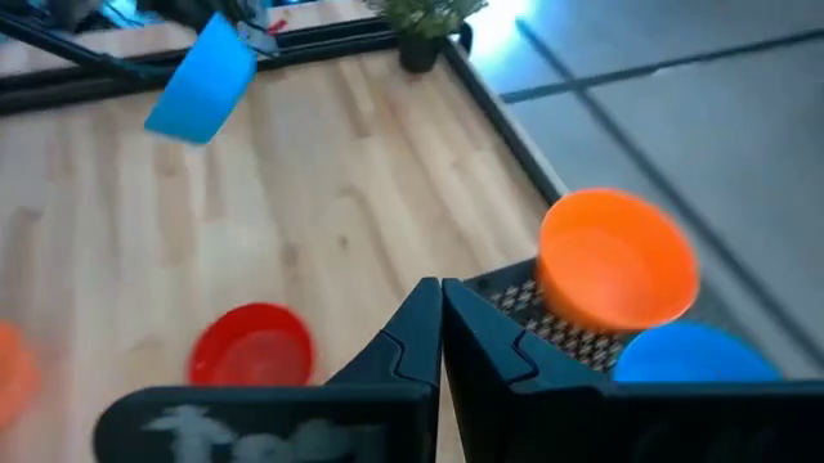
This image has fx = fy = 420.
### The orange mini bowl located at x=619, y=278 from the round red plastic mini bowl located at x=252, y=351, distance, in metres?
roughly 0.363 metres

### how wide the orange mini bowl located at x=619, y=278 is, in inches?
roughly 4.6 inches

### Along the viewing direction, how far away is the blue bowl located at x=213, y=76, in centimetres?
roughly 32.5 centimetres

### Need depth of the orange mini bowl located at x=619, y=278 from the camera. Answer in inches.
roughly 13.8 inches

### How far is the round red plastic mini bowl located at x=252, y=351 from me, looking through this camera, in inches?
roughly 17.3 inches

